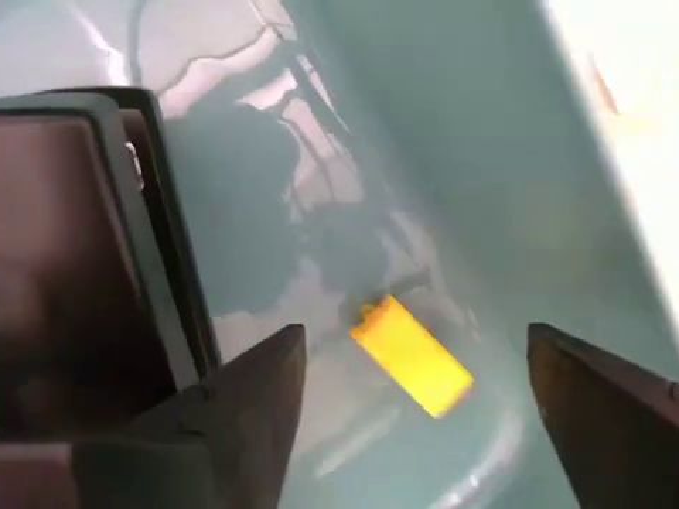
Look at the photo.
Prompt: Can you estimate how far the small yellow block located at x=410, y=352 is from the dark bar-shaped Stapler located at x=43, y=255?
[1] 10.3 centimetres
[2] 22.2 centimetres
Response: [1]

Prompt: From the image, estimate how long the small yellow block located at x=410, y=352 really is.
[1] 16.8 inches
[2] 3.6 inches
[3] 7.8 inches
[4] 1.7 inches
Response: [4]

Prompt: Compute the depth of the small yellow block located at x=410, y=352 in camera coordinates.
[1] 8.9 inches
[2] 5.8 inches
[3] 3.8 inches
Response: [2]

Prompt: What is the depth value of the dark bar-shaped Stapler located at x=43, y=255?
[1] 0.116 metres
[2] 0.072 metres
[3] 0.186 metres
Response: [2]

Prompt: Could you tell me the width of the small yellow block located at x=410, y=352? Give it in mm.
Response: 19 millimetres

